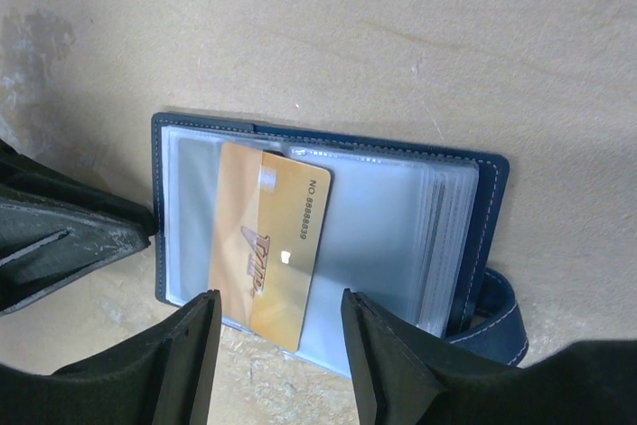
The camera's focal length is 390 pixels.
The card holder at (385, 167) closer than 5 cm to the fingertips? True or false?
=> False
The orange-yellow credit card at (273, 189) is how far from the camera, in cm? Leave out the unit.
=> 17.8
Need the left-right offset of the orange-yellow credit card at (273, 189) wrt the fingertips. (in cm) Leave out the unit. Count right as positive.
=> -0.3
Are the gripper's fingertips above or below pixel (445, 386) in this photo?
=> Above
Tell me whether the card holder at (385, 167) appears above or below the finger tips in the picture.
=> Above
